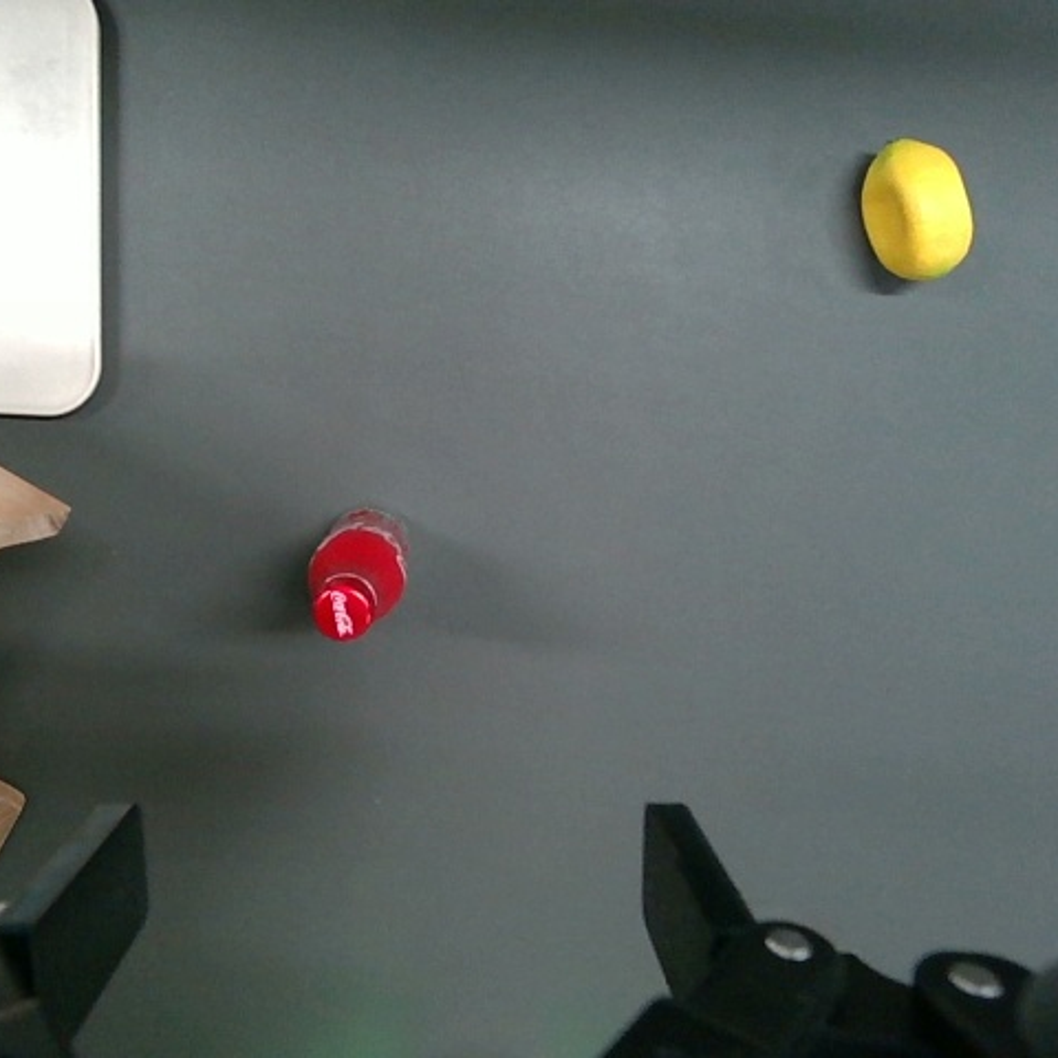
Estimate the physical length of the fruit from the picture.
Answer: Approximately 8.9 centimetres
So how far away from us is the bottle in this picture?
Answer: Approximately 44.1 centimetres
